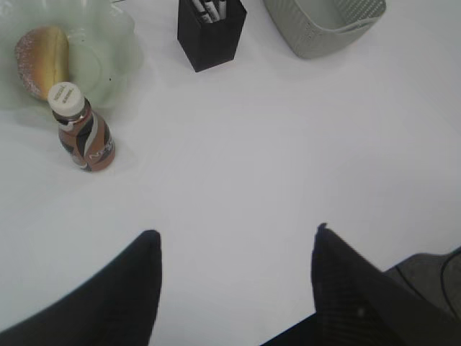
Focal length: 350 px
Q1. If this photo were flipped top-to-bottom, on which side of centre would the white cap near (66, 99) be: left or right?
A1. Left

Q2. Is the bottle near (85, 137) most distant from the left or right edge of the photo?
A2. Right

